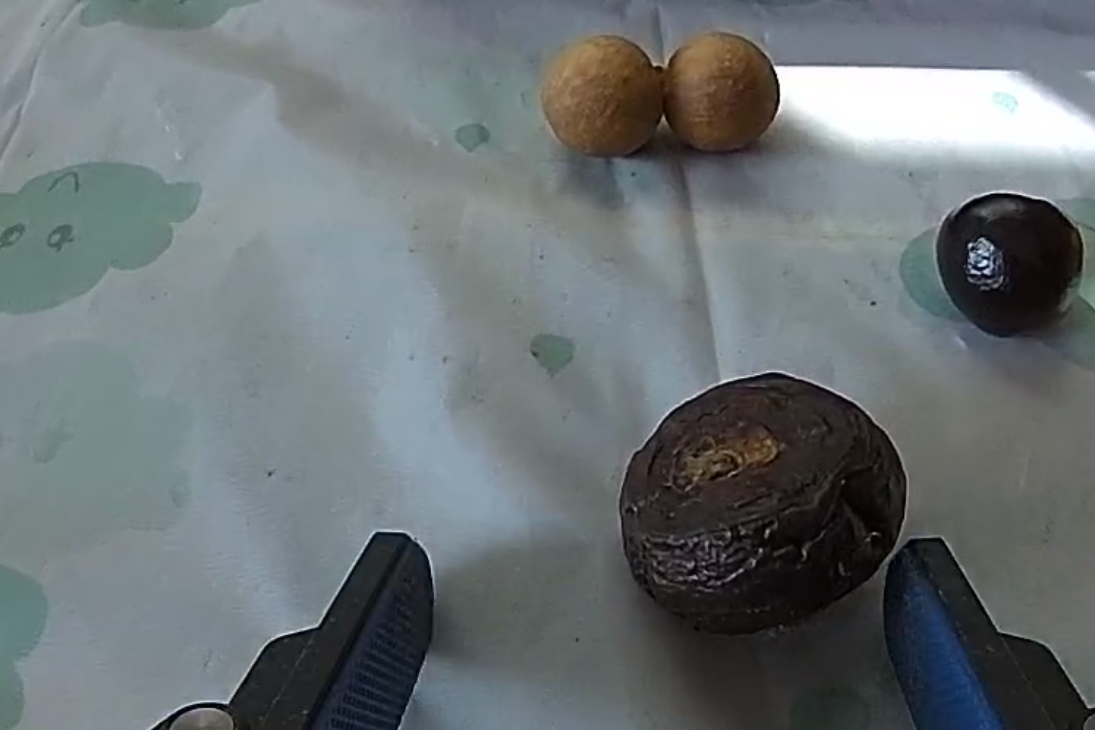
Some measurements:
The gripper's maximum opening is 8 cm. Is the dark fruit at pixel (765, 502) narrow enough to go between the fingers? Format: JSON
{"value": true}
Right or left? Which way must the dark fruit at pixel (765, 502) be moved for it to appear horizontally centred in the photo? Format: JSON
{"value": "left"}
